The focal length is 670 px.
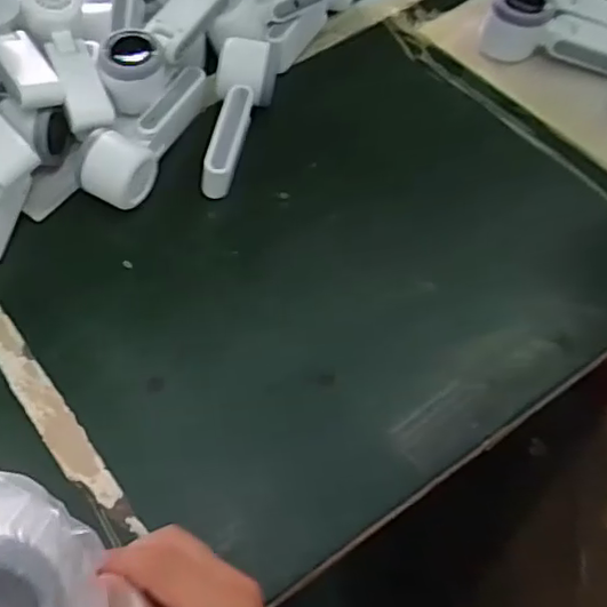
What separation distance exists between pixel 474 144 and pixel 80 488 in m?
0.486

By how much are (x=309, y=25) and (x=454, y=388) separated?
0.410 m

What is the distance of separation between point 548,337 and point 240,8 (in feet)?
1.358

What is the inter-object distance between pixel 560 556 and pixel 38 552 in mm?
615

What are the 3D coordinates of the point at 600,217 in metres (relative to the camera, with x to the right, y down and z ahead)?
(0.243, -0.071, 0.639)

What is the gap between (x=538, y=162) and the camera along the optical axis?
2.184 ft

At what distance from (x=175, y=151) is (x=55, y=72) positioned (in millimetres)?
130

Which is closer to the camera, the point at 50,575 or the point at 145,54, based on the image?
the point at 50,575

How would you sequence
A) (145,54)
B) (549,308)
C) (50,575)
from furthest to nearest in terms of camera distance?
(549,308) → (145,54) → (50,575)

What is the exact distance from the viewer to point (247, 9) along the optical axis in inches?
26.28

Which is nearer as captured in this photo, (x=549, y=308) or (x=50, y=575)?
(x=50, y=575)

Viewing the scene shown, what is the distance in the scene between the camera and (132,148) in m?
0.552

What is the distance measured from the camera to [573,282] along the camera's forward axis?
62.9 cm

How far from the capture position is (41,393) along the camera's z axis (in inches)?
18.78

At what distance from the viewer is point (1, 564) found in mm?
247

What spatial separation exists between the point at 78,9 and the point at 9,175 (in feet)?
0.653

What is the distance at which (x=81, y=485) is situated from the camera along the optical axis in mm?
448

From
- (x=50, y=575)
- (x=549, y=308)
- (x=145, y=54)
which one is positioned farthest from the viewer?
(x=549, y=308)

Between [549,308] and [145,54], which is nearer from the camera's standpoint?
[145,54]

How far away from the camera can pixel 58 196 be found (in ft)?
1.904

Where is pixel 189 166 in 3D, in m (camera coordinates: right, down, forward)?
(-0.112, -0.130, 0.629)

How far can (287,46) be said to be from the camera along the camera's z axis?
67.3 centimetres

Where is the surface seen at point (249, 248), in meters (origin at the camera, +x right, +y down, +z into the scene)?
(-0.051, -0.047, 0.583)
